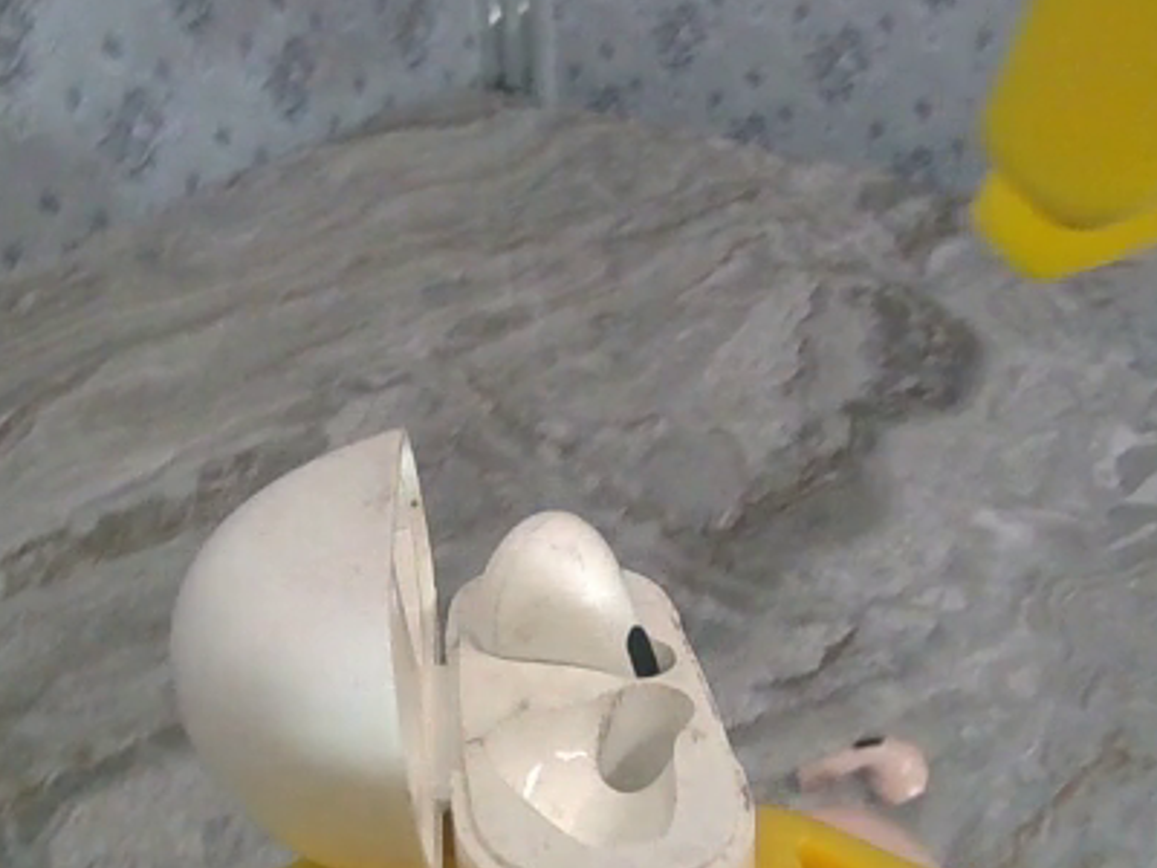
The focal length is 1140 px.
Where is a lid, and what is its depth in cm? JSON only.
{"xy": [302, 623], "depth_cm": 6.9}
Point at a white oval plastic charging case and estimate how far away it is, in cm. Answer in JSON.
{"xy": [565, 730], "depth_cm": 8.0}
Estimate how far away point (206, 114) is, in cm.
64.3
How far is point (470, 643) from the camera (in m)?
0.09
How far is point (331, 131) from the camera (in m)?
0.73
